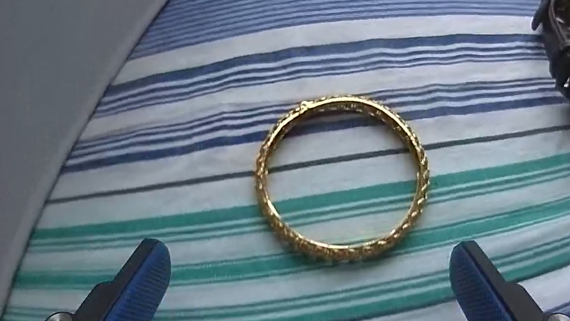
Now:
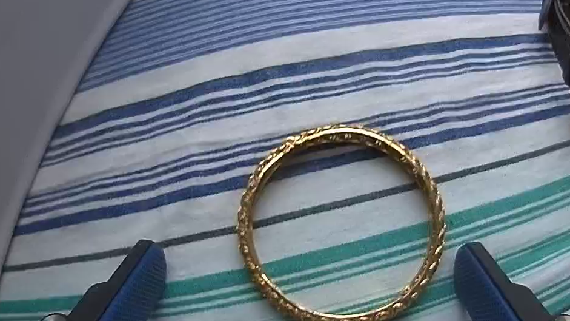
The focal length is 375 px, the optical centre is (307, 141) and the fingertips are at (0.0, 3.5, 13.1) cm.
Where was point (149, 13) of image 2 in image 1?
out of view
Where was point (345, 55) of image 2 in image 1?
[357, 42]
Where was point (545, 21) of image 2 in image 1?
[539, 23]
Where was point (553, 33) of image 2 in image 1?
[545, 32]
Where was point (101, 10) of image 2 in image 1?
out of view
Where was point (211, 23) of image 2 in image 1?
[247, 10]
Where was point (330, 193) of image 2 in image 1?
[335, 150]
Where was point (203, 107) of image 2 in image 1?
[236, 76]
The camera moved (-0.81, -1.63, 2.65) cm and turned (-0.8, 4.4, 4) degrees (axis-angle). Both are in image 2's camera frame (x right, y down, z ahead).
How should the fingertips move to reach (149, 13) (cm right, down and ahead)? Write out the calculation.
Same point in image 1: out of view, so can't triangulate
Depth ≈ 16.4 cm
Right of the camera ≈ -7.7 cm
Down from the camera ≈ -6.2 cm
From the fingertips = (right, down, depth) - fingertips = (-7.7, -6.2, 16.4) - (0.0, 3.5, 13.1) = (-7.7, -9.7, 3.3) cm
If I closed now, would that point be between the fingertips? no
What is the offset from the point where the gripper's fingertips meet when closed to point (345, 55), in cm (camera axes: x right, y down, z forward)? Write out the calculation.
Same point in image 1: (357, 42)
Lens distortion: small
With the camera's turn undone = (357, 42) rotated by (0.8, -4.4, -4) degrees = (321, 35)
Parallax in x = 321 - 345 = -24 px
Pixels from centre = 321 - 307 = 14 px
Depth = (focal length · move right - pixels from centre · move ahead) / parallax = (375 · (-0.81) - 14 · 2.65) / (-24) = (-303.75 - 37.1) / (-24) = -340.85 / (-24) = 14.2 cm
Right of the camera = (x - centre x) · depth / focal length = (345 - 307) · 14.2 / 375 = 1.4 cm
Down from the camera = (y - centre y) · depth / focal length = (55 - 141) · 14.2 / 375 = -3.3 cm
From the fingertips = (right, down, depth) - fingertips = (1.4, -3.3, 14.2) - (0.0, 3.5, 13.1) = (1.4, -6.8, 1.1) cm
If I closed now, would that point be between the fingertips? no
